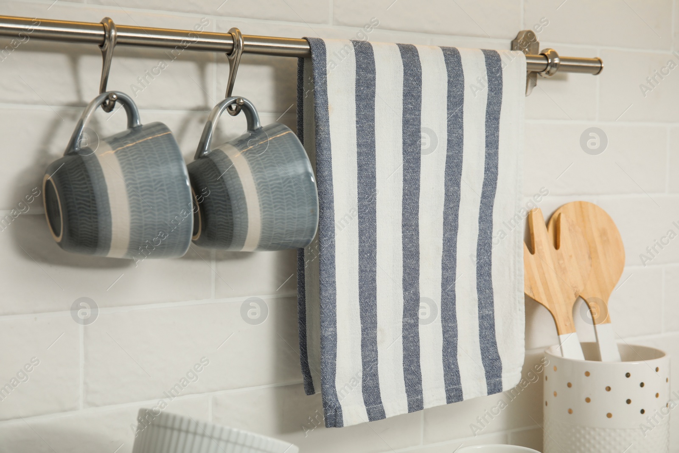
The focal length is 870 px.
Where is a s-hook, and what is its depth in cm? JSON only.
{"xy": [107, 61], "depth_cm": 63.6}
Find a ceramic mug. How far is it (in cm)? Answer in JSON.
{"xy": [120, 191], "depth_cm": 59.6}
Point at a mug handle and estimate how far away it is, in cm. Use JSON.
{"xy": [91, 110], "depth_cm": 62.3}
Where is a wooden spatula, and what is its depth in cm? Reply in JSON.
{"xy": [599, 268], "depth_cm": 84.8}
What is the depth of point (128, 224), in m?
0.599
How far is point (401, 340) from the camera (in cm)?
73.0
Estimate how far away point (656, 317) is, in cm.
90.0
